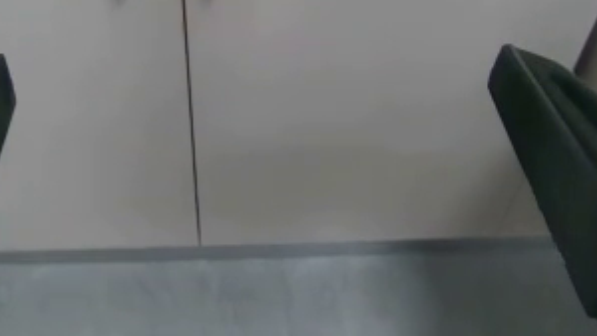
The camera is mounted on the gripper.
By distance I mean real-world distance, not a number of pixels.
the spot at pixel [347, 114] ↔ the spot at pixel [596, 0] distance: 26.2 centimetres
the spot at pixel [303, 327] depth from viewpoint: 93.4 centimetres
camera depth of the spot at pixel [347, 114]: 71.9 centimetres
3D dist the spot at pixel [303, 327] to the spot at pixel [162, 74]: 45.3 centimetres
